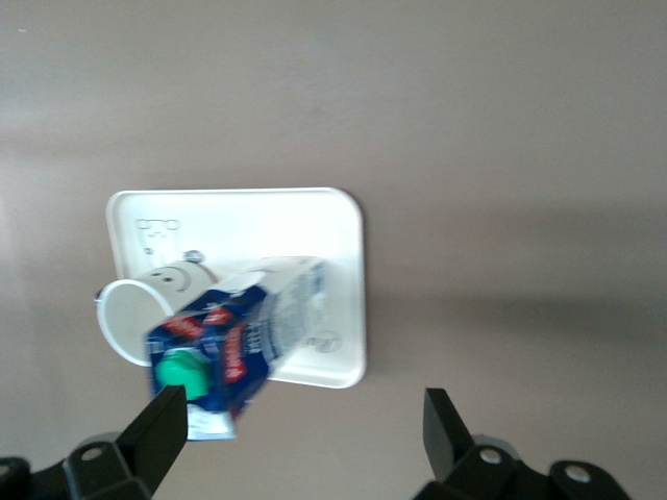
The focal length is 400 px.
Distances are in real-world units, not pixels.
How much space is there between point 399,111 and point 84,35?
0.36 metres

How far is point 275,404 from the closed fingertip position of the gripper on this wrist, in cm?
35.9

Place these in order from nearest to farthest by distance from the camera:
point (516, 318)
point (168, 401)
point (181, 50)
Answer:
1. point (168, 401)
2. point (516, 318)
3. point (181, 50)

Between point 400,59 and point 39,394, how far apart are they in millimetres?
714

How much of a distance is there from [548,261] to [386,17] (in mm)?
258

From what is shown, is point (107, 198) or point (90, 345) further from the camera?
point (90, 345)

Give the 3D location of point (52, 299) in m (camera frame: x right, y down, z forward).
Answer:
(-0.401, 0.068, 0.565)

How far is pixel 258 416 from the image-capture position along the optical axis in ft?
1.66

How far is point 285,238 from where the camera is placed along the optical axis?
1.404ft

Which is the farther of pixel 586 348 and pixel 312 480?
pixel 312 480

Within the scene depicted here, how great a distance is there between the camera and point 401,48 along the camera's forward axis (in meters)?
0.35

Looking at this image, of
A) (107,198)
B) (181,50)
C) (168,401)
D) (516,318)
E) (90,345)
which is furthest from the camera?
(90,345)

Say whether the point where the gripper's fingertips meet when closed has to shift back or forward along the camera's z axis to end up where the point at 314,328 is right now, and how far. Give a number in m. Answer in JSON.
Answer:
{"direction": "forward", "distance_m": 0.247}

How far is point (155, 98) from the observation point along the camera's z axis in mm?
434

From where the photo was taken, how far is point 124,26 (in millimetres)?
423

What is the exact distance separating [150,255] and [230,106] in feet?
0.69

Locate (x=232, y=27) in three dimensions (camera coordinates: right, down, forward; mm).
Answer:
(-100, -218, 389)

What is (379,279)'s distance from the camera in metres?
0.41

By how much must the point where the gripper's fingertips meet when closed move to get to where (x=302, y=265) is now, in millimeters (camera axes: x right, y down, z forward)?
(-22, -47, 229)

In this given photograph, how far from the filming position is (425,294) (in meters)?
0.40

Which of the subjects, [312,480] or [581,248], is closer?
[581,248]

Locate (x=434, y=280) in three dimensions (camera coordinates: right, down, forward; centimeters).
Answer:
(9.6, 2.8, 39.5)

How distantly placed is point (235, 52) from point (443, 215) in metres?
0.26

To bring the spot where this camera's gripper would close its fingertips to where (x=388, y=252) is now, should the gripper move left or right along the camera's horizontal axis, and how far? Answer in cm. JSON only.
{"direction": "right", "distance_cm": 6.2}

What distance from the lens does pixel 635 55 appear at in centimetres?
30.2

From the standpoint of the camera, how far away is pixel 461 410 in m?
0.42

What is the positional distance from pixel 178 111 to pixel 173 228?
131 mm
